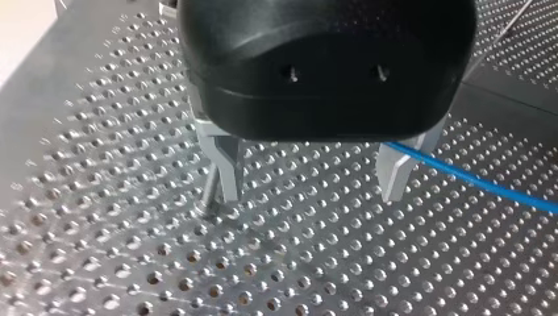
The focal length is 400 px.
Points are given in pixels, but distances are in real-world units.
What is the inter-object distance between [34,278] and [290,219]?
0.172m

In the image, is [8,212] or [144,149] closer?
[8,212]

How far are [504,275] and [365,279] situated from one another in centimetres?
13.3

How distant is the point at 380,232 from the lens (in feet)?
1.095

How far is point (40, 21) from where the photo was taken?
0.378 meters

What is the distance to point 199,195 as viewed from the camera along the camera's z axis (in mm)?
302

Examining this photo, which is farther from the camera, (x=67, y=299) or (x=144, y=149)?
(x=144, y=149)

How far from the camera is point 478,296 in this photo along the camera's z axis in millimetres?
322

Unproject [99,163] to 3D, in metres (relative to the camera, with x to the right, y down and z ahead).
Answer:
(-0.134, -0.005, 0.293)

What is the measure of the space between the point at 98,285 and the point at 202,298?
0.064 meters

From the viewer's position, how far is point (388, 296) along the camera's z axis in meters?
0.300

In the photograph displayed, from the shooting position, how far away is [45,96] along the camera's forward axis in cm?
31.1

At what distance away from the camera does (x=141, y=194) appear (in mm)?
289

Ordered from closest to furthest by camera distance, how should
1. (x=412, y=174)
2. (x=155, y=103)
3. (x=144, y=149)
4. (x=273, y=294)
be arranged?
1. (x=273, y=294)
2. (x=144, y=149)
3. (x=155, y=103)
4. (x=412, y=174)

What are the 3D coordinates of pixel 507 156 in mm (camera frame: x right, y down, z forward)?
(243, -16, 436)

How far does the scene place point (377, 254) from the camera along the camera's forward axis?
0.318 meters

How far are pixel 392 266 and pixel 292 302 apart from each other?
3.60 inches

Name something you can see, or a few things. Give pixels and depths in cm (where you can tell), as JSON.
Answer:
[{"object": "black housing", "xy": [329, 65]}, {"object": "tabletop", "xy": [99, 198], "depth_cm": 27.9}]
